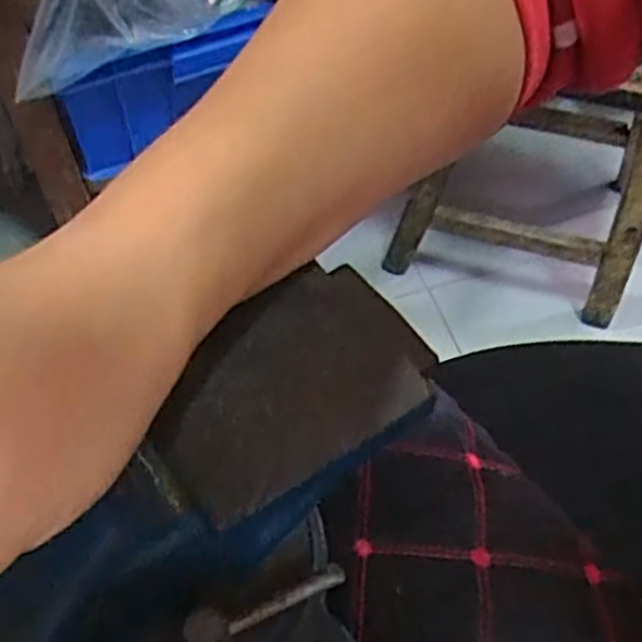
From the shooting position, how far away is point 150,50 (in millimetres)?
730

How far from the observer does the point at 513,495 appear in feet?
0.962

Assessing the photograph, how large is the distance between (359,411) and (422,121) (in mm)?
85

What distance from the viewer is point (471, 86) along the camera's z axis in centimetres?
23.5

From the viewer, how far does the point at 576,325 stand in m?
0.907

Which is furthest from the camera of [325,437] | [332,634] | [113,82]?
[113,82]

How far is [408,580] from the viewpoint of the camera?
268mm

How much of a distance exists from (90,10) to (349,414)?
1.976 ft

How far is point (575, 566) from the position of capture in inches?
10.95

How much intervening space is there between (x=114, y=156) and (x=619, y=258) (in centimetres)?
52.3

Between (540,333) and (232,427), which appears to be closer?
(232,427)

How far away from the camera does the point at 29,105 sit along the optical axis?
2.252 feet

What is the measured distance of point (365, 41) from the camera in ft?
0.685

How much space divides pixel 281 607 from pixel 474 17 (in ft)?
0.587

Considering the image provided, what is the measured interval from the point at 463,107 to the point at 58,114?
0.573m

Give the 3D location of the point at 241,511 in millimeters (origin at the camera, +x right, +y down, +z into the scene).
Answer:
(-19, 46, 180)

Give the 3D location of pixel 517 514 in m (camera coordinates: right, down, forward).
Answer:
(0.072, 0.073, 0.288)

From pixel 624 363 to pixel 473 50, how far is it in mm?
355

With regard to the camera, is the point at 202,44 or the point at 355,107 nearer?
the point at 355,107

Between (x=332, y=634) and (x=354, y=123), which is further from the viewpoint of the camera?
(x=332, y=634)

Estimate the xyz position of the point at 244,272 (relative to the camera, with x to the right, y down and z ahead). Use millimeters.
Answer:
(-18, -11, 183)

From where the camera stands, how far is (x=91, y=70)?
0.709 metres

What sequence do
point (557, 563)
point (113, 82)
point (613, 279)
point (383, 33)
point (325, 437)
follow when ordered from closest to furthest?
point (325, 437), point (383, 33), point (557, 563), point (113, 82), point (613, 279)
